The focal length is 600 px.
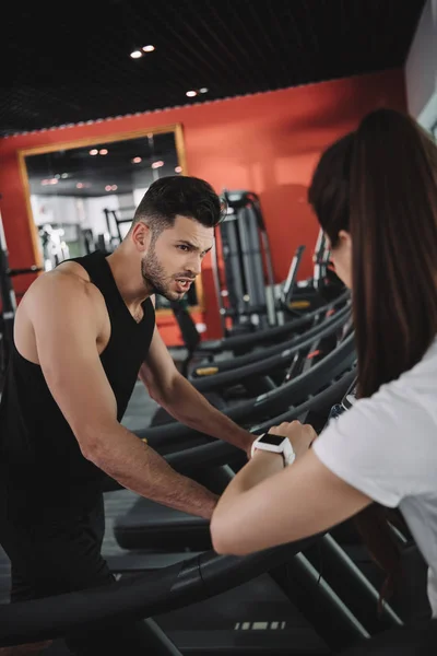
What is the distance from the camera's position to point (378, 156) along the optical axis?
0.80 metres

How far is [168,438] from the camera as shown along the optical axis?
2205mm

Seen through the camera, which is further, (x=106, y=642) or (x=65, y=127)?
(x=65, y=127)

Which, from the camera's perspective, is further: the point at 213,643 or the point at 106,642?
the point at 213,643

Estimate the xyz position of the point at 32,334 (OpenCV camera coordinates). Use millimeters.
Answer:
(-444, 14, 1441)

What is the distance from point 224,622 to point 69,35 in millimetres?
4636

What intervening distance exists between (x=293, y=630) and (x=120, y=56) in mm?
5232

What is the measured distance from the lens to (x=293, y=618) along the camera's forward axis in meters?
2.14

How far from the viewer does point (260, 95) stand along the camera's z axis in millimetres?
7977

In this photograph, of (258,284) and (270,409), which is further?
(258,284)

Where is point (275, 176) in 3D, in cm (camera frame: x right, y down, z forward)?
(76, -202, 805)

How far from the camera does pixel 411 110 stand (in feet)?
23.3

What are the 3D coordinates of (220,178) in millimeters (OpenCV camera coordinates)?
(22, -2035, 8250)

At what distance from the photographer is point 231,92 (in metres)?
7.75

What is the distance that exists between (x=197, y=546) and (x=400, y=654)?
2.26 metres

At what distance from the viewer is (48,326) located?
1.33 metres

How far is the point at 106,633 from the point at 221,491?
1.94 ft

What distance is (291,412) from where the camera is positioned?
6.25ft

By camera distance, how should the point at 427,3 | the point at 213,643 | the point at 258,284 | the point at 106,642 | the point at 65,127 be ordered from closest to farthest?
the point at 106,642 < the point at 213,643 < the point at 427,3 < the point at 258,284 < the point at 65,127

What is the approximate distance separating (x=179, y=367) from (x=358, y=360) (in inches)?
236

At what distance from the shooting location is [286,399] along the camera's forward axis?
7.73 feet

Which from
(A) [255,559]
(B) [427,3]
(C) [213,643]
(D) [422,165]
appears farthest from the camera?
(B) [427,3]

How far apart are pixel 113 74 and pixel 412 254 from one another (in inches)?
244
